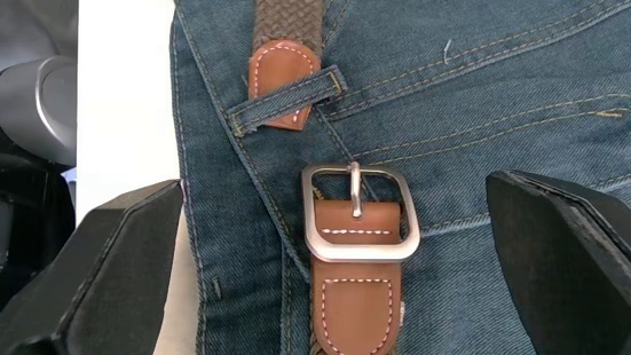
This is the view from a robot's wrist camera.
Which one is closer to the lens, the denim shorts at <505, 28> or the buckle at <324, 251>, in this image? The buckle is closer.
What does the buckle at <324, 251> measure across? 3.7 cm
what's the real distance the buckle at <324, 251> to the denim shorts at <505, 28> I get 12.6 cm.
